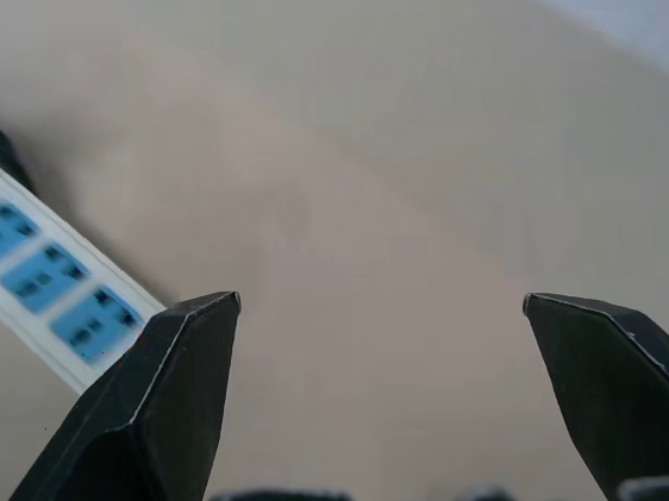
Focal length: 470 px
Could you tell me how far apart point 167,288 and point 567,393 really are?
254 millimetres
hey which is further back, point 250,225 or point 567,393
point 250,225
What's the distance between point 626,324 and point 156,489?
73 millimetres
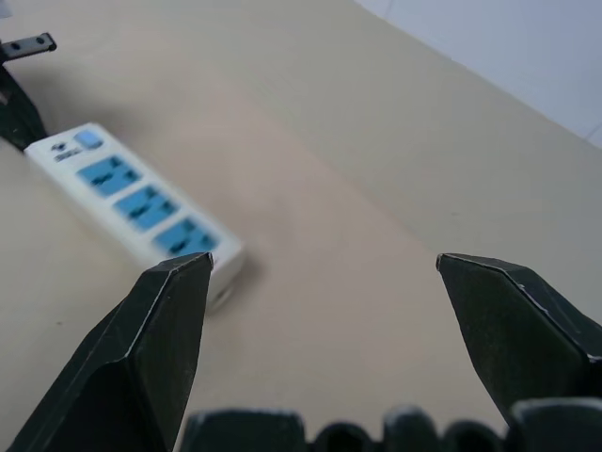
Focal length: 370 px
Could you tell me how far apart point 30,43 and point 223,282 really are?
271 millimetres
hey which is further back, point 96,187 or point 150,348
point 96,187
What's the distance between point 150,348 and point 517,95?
676 millimetres
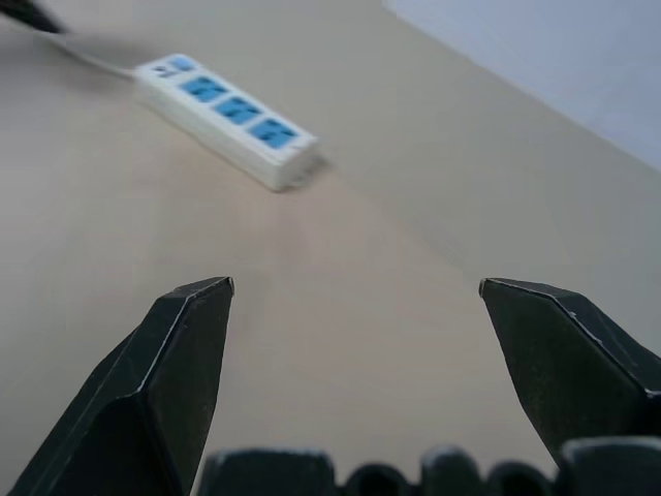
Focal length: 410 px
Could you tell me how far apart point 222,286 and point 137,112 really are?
353 millimetres
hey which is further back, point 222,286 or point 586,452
point 222,286
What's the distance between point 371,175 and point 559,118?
387 millimetres
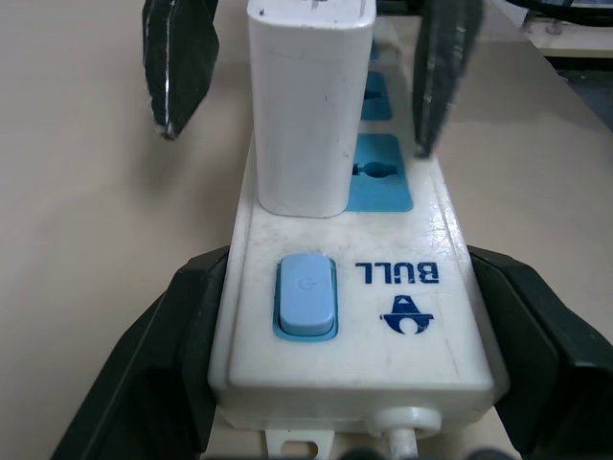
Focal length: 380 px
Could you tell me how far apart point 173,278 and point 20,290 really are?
61 millimetres
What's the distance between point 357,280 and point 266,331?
22 millimetres
